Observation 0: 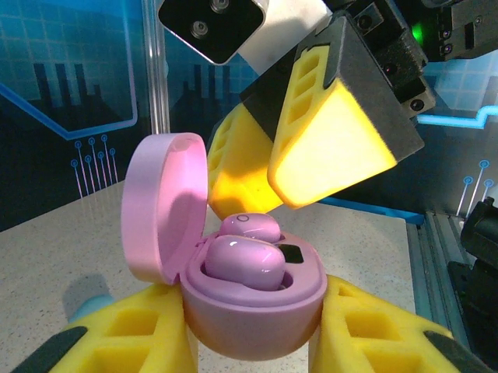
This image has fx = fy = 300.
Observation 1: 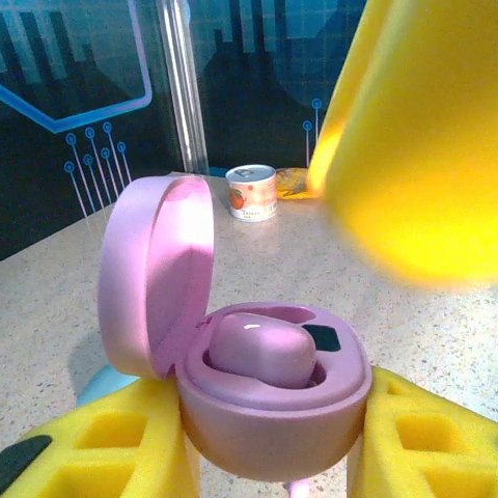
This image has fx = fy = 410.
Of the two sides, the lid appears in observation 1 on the left.
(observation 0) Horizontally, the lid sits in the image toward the left.
